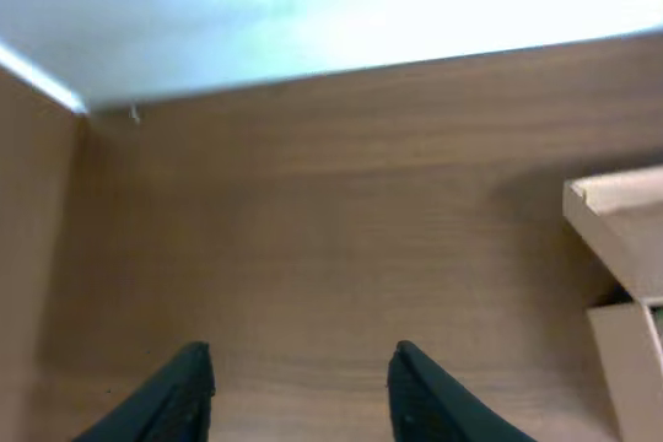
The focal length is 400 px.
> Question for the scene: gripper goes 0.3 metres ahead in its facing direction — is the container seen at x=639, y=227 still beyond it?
no
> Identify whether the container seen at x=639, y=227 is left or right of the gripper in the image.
Confirmed: right.
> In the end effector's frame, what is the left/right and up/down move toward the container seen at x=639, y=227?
Move 0.301 metres right and 0.091 metres down.
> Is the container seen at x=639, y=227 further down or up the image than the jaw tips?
The container seen at x=639, y=227 is further up in the image.
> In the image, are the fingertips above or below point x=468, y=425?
In the image, the fingertips are above point x=468, y=425.
